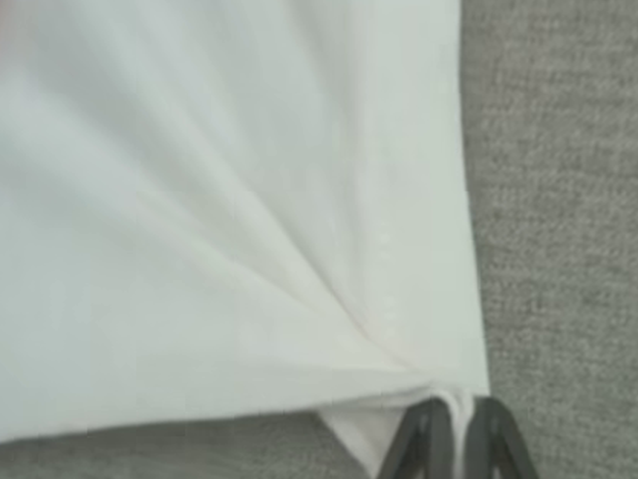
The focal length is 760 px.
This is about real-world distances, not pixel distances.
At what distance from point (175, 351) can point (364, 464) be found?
3.4 cm

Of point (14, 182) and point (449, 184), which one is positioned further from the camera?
point (14, 182)

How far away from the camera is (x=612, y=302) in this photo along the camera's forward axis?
0.338ft

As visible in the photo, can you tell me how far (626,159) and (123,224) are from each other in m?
0.078

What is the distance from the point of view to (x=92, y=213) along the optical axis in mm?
128

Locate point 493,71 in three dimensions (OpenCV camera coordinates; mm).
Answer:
(27, -26, 119)

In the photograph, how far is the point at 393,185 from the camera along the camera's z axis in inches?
4.48

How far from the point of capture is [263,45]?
0.125 meters

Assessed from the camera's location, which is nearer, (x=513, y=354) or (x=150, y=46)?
(x=513, y=354)

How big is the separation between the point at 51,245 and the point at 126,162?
1.8cm

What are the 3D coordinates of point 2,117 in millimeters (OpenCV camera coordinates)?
(-52, -20, 138)

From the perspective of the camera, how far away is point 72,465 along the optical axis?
0.127 metres

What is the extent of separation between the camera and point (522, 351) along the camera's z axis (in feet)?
0.347

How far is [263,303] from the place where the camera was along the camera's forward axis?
0.114 meters

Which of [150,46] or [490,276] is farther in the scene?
[150,46]

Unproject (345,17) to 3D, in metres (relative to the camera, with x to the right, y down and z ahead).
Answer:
(0.004, -0.034, 0.122)

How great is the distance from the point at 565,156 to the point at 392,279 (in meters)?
0.032

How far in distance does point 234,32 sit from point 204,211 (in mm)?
29

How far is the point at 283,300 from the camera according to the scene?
0.113m

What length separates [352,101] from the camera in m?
0.118
